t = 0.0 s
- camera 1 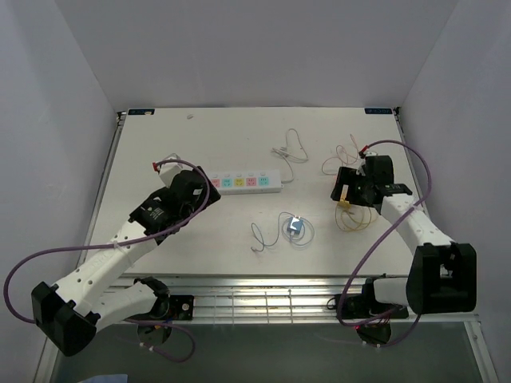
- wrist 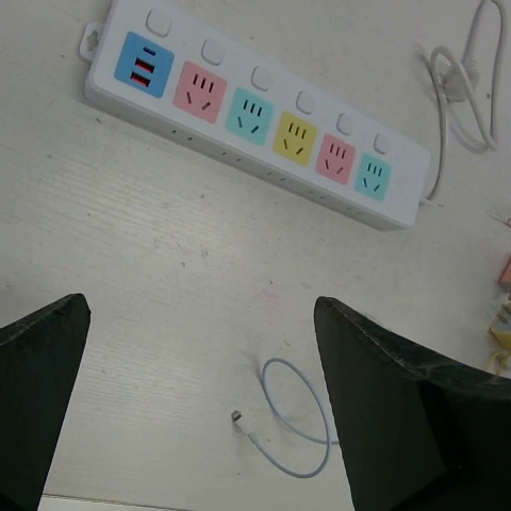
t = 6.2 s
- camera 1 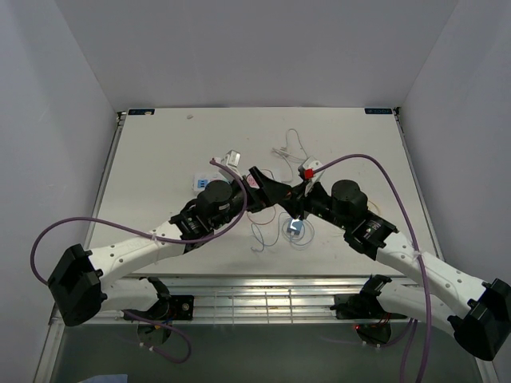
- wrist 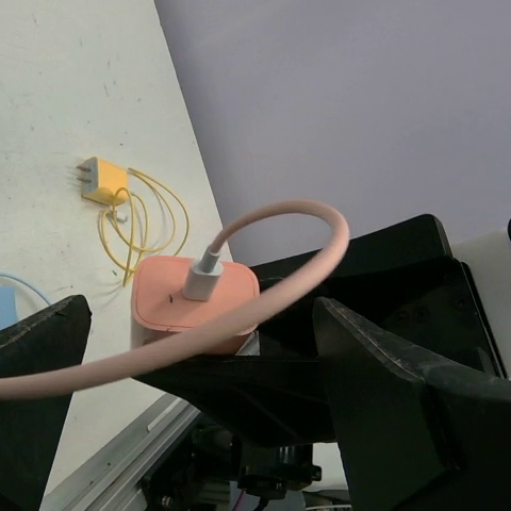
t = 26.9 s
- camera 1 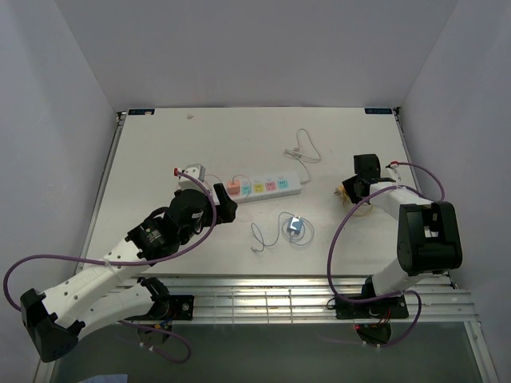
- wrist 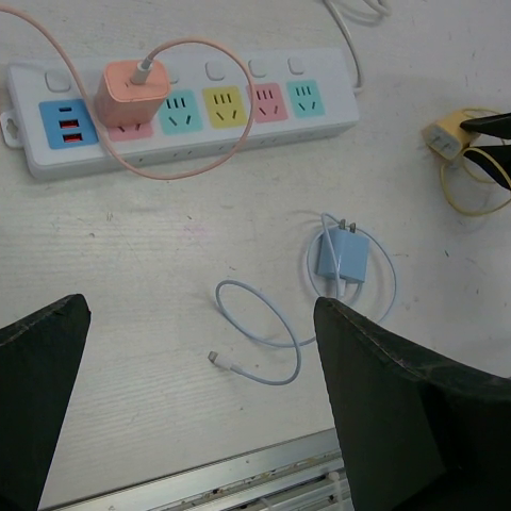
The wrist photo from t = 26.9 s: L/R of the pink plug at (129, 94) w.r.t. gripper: Left
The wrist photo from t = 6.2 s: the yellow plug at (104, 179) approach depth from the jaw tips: 259 mm
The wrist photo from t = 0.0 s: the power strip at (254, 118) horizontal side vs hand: Right
